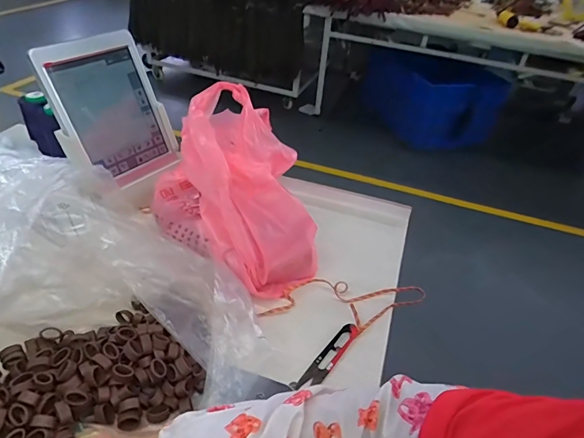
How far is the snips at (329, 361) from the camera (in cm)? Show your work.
Endpoints: (355, 324), (297, 390)
Actual size ≈ 10.1 cm
Size in pixels = √((355 − 297)² + (390 − 324)²) = 88 px
Focal length ≈ 400 px
Distance from the camera = focal length × actual size ÷ size in pixels = 400 × 10.1 ÷ 88 = 45.9 cm
